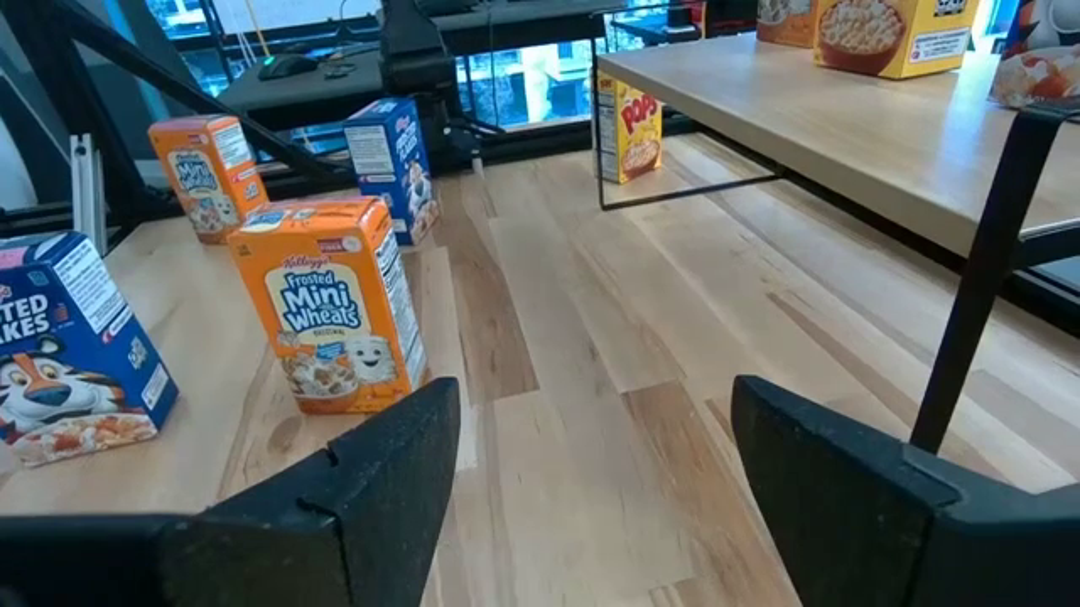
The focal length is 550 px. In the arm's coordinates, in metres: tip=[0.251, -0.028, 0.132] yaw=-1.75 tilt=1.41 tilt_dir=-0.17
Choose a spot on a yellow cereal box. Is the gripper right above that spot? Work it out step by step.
Yellow cereal box: pixel (316, 258)
Spot straight below the gripper: below the image
Gap right in the image: about -0.134 m
Gap up in the image: about 0.168 m
Image right, in the arm's axes = (cos(yaw), sin(yaw)) = (cos(-1.75), sin(-1.75)) = (-0.178, -0.984)
Image up, in the arm's axes = (-sin(yaw), cos(yaw)) = (0.984, -0.178)
Move = gap right * image right + gap up * image up = -0.134 * (-0.178, -0.984) + 0.168 * (0.984, -0.178) = (0.189, 0.102) m
Target = tip + move = (0.251, -0.028) + (0.189, 0.102) = (0.440, 0.074) m
Length of the move = sqrt(0.189^2 + 0.102^2) = 0.215 m
Lined up (within 0.02 m)? 0.215 >= 0.02, so no
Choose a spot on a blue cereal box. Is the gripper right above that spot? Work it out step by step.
Blue cereal box: pixel (88, 388)
Spot straight below the gripper: below the image
Gap right in the image: about -0.279 m
Gap up in the image: about 0.154 m
Image right, in the arm's axes = (cos(yaw), sin(yaw)) = (cos(-1.75), sin(-1.75)) = (-0.178, -0.984)
Image up, in the arm's axes = (-sin(yaw), cos(yaw)) = (0.984, -0.178)
Move = gap right * image right + gap up * image up = -0.279 * (-0.178, -0.984) + 0.154 * (0.984, -0.178) = (0.201, 0.247) m
Target = tip + move = (0.251, -0.028) + (0.201, 0.247) = (0.452, 0.219) m
Length of the move = sqrt(0.201^2 + 0.247^2) = 0.318 m
Lined up (within 0.02 m)? 0.318 >= 0.02, so no
